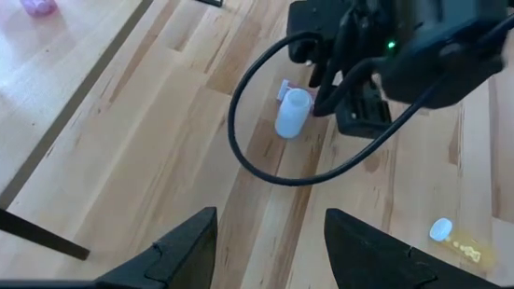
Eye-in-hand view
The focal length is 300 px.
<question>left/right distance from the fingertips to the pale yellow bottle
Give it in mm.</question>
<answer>About 222 mm right, I think.</answer>
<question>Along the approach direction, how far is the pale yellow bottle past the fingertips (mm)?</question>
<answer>Approx. 206 mm.</answer>
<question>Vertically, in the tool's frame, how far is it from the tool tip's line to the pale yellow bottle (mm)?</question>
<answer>Shift 136 mm down to line up.</answer>
